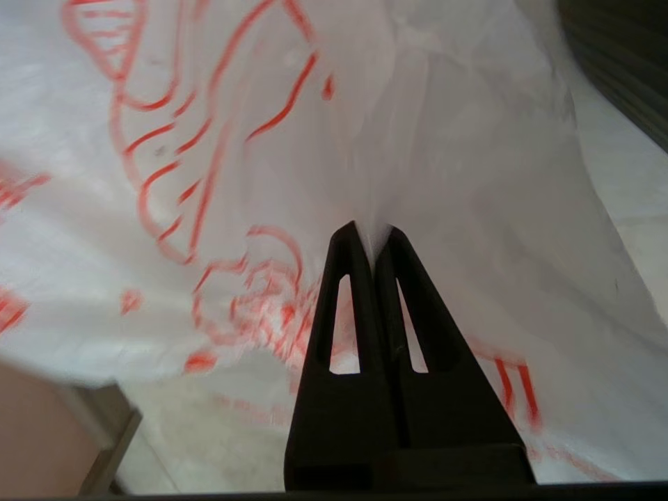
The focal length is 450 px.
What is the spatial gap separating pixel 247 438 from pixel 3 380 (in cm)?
22.4

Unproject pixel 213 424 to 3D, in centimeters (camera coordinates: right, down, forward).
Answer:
(-12.2, 17.5, 45.2)

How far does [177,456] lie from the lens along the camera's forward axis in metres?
0.485

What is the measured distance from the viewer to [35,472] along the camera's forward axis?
351mm

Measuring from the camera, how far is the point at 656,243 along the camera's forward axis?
311 mm

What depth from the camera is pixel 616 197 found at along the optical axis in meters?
0.294

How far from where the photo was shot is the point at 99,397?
41.1cm

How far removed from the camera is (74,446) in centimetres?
38.6

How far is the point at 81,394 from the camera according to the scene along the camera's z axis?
39.4cm

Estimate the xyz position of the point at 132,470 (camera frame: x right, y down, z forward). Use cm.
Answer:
(-22.8, 24.8, 50.4)

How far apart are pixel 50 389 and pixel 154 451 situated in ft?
0.507

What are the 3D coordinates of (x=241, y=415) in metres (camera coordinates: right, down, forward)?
(-0.091, 0.161, 0.441)

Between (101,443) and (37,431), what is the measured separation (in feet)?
0.210

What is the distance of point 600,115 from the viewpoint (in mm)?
265

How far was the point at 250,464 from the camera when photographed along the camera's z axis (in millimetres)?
485
